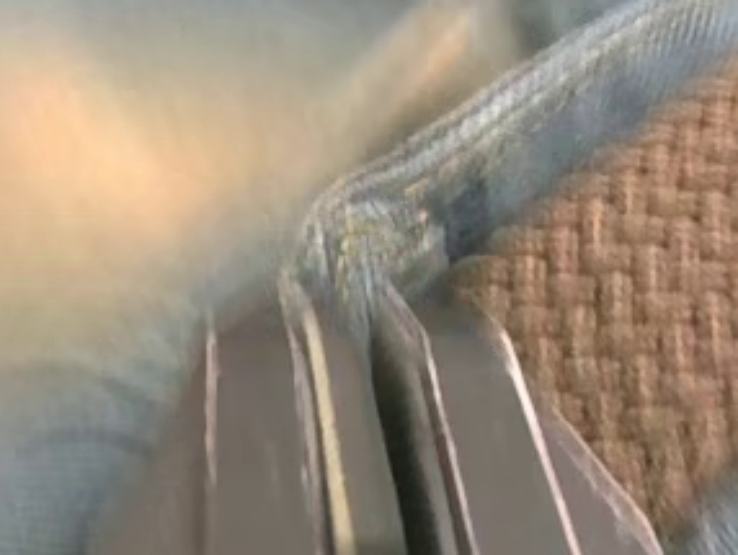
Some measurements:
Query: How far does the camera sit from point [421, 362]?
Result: around 7.1 cm
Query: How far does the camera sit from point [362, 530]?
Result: around 6.2 cm
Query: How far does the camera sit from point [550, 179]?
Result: around 10.3 cm
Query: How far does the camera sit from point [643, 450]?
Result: around 8.5 cm
